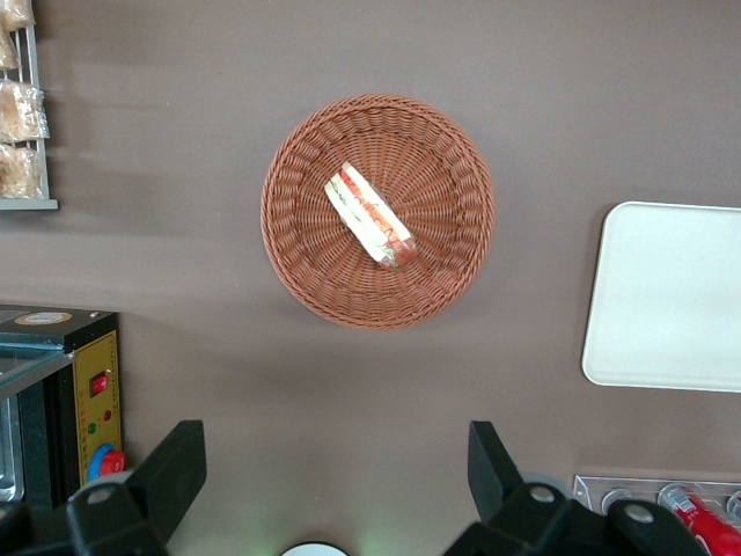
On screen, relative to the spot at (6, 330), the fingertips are lower.
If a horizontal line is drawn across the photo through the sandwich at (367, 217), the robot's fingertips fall below it.
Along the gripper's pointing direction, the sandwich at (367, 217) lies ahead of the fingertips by 15 inches.
